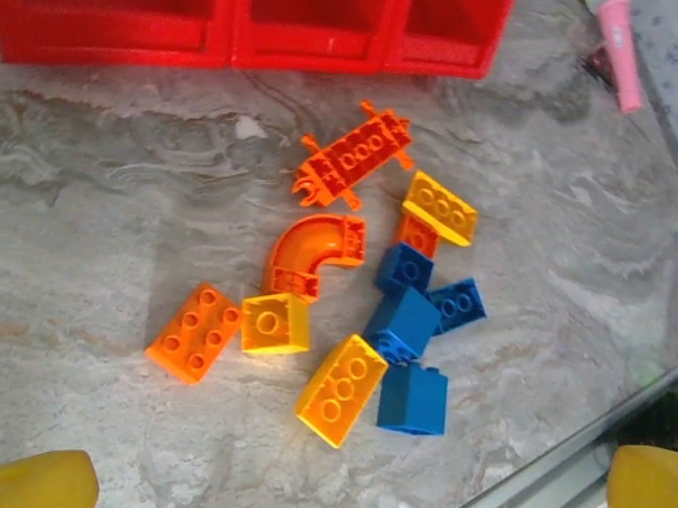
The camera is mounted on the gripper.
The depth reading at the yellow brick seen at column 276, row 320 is 298mm.
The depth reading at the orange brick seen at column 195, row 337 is 276mm.
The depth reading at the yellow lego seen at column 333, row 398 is 308mm.
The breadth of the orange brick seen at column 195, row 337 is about 30mm.
